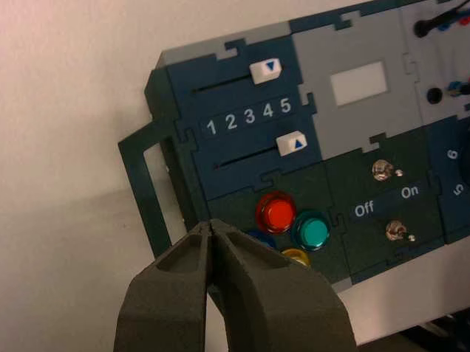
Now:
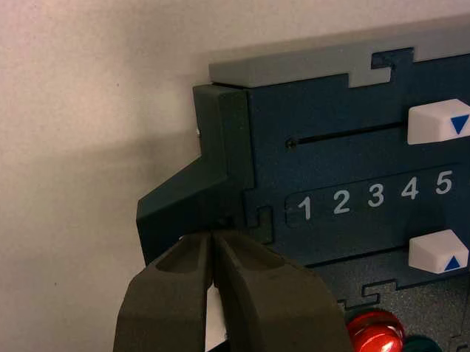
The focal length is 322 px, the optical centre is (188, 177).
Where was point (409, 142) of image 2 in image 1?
[255, 83]
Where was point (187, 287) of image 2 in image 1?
on the gripper
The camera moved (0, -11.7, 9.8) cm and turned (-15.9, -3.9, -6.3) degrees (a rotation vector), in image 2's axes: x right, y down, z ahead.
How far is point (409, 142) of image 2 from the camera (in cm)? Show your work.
Same point in image 1: (255, 83)
Lens distortion: small
Without the rotation = (255, 83) rotated by (15.9, 3.9, 6.3) degrees = (306, -17)
Parallax in y = -17 - 142 = -159 px
Pixels from centre = -17 - 177 = -194 px
Depth = (focal length · move down - pixels from centre · move ahead) / parallax = (322 · (-11.7) - (-194) · 9.8) / (-159) = (-3767.4 - (-1901.2)) / (-159) = -1866.2 / (-159) = 11.7 cm
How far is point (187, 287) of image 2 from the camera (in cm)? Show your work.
Same point in image 1: it moves with the camera, so can't triangulate
Estimated depth ≈ 7.9 cm
